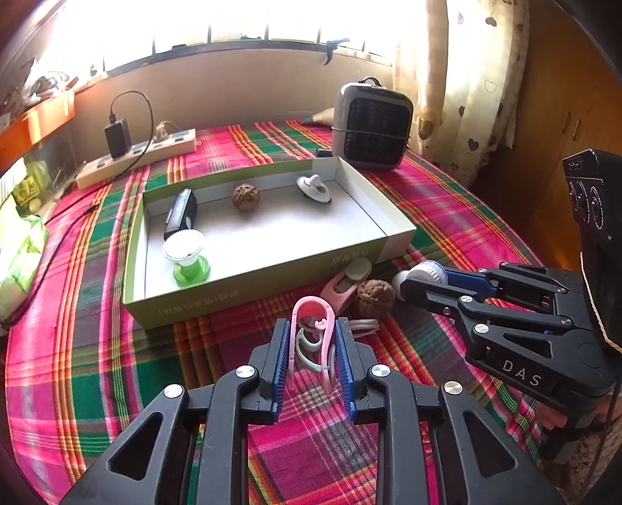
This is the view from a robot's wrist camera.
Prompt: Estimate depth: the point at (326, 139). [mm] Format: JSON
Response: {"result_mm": 430}

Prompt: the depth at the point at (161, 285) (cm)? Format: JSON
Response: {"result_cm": 16.8}

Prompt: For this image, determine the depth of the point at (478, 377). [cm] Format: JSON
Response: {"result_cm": 14.2}

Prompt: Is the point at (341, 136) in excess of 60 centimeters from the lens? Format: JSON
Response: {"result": false}

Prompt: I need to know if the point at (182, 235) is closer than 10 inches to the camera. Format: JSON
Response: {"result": true}

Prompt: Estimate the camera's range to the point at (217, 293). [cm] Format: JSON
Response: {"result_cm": 14.6}

